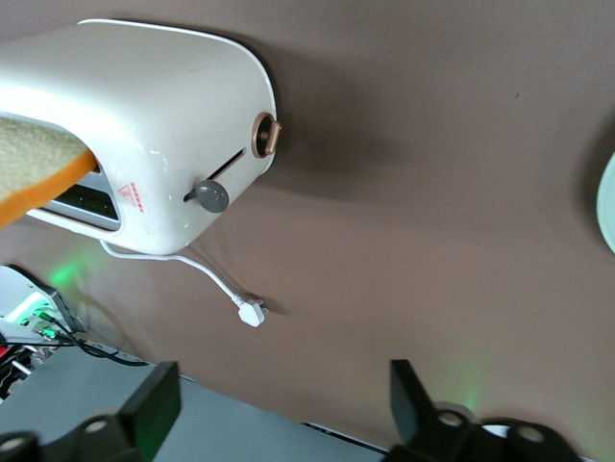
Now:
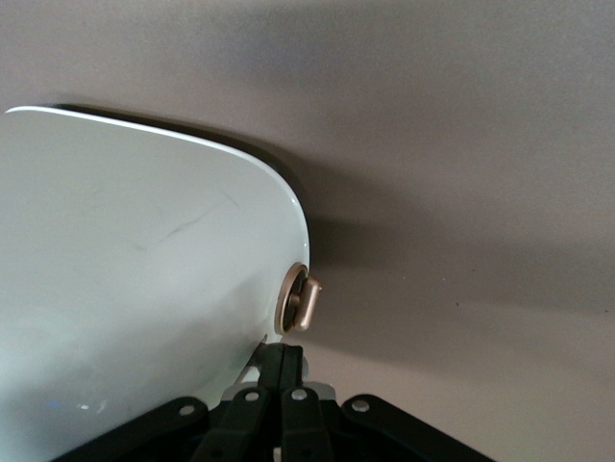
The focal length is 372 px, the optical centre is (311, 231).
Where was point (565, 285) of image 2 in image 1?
[431, 121]
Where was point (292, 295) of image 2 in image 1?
[263, 132]
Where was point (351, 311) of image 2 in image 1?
[309, 160]
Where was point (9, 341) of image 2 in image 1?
[120, 100]
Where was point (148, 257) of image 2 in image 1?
[177, 80]
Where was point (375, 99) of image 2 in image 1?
[308, 1]
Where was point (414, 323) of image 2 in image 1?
[349, 164]
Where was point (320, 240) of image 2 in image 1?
[285, 106]
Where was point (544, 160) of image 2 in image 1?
[405, 34]
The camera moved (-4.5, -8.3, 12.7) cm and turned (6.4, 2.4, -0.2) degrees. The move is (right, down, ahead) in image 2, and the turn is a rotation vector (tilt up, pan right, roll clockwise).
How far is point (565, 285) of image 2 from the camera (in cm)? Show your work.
Same point in image 1: (431, 121)
Lens distortion: small
Without the rotation = (431, 121) rotated by (-6.4, -2.4, 0.2) degrees = (411, 166)
Shift in x = 411 − 565 = -154 px
Pixels from centre = 411 − 311 = 100 px
Depth = (focal length × move right − pixels from centre × move ahead) ÷ shift = (372 × (-4.5) − 100 × 12.7) ÷ (-154) = (-1674 − 1270) ÷ (-154) = -2944 ÷ (-154) = 19.1 cm
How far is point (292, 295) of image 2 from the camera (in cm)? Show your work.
Same point in image 1: (263, 132)
Lens distortion: small
Without the rotation = (263, 132) rotated by (-6.4, -2.4, 0.2) degrees = (249, 175)
Shift in y = 175 − 295 = -120 px
Pixels from centre = 175 − 231 = -56 px
Depth = (focal length × move down − pixels from centre × move ahead) ÷ shift = (372 × (-8.3) − (-56) × 12.7) ÷ (-120) = (-3087.6 − (-711.2)) ÷ (-120) = -2376.4 ÷ (-120) = 19.8 cm
